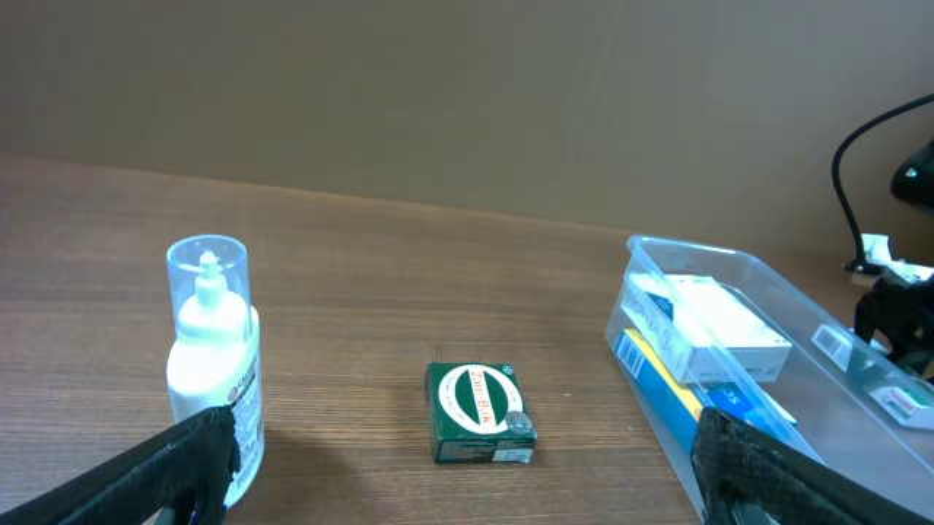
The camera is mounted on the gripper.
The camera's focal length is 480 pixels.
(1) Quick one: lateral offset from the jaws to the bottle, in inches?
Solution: 4.1 inches to the left
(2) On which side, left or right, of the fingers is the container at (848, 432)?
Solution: right
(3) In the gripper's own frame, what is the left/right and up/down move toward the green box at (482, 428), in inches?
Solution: 0.3 inches to the right, then 5.7 inches down
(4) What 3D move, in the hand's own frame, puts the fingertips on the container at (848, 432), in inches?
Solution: 10.4 inches to the right, then 7.0 inches down, then 6.8 inches forward
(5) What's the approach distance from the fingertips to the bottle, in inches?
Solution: 3.4 inches
